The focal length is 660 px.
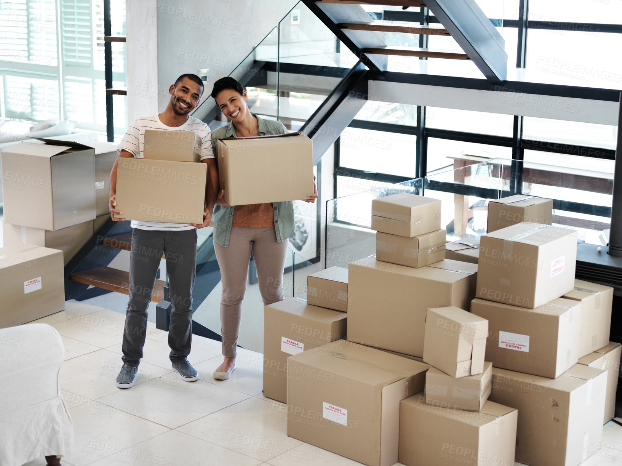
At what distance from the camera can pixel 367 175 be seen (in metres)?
7.11

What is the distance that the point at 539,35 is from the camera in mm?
5262

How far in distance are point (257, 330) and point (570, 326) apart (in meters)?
2.10

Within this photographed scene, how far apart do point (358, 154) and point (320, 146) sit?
2236 millimetres

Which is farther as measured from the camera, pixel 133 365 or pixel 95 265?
pixel 95 265

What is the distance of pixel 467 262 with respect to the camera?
2.92 metres

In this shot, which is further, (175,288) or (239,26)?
(239,26)

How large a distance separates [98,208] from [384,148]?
332 centimetres

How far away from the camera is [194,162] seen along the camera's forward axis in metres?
2.79

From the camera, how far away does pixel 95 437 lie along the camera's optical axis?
2646mm

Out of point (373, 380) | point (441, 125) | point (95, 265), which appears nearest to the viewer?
point (373, 380)

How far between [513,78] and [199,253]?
2.49 meters

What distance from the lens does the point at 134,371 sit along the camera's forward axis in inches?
122

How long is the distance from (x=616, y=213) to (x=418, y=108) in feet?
11.7

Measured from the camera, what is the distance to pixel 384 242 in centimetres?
268

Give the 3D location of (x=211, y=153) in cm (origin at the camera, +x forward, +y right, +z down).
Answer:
(293, -44, -35)

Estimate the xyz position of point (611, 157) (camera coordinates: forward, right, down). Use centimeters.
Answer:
(515, 234, -59)

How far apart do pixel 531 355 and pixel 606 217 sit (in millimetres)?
3203

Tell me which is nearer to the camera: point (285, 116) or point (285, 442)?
point (285, 442)

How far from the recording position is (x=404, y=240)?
2633mm

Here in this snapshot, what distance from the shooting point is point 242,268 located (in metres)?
3.05

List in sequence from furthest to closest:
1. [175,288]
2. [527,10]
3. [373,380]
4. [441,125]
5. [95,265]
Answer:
[441,125] > [527,10] > [95,265] > [175,288] > [373,380]

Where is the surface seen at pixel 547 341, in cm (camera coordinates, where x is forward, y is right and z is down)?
(241, 86, 39)
